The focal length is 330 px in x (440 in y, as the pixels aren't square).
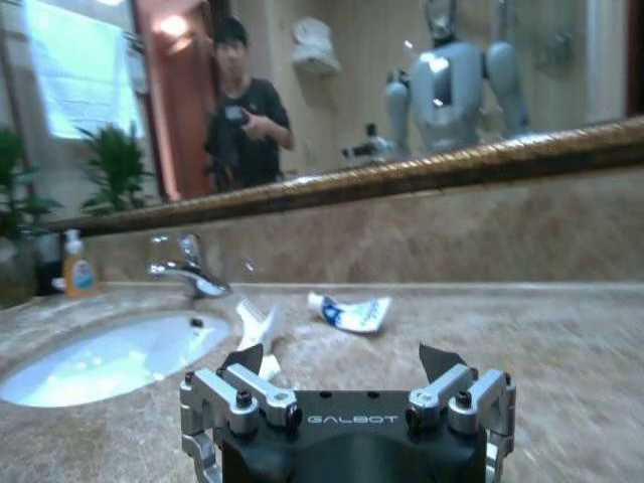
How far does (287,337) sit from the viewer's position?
517 mm

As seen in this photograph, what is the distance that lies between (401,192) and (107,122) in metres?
1.56

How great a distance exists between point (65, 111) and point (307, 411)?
179.7cm

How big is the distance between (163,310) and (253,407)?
75.6cm

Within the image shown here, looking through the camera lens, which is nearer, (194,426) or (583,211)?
(194,426)

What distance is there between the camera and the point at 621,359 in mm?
338

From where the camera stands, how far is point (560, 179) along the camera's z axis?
19.63 inches

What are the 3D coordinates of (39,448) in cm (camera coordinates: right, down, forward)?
(-30.5, 16.1, 34.8)

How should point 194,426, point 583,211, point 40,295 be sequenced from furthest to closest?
1. point 40,295
2. point 583,211
3. point 194,426

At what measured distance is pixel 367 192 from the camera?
0.64m

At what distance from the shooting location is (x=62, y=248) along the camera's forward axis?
114.7 cm

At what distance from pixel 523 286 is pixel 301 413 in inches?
20.85

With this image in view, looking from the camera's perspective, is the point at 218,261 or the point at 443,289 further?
the point at 218,261

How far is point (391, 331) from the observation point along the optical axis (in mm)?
477

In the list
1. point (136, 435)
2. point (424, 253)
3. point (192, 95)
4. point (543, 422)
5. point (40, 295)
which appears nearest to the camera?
point (543, 422)

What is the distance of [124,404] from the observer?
408mm

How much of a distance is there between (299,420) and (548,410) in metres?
0.27

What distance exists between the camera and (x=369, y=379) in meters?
0.38

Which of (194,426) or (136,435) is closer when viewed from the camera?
(194,426)

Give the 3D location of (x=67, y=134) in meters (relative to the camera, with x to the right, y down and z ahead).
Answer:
(-1.132, -0.374, 1.431)

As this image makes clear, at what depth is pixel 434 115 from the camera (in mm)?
1317

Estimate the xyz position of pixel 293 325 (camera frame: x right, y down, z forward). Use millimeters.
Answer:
(-54, 99, 558)

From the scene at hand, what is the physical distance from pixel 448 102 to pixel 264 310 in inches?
39.44
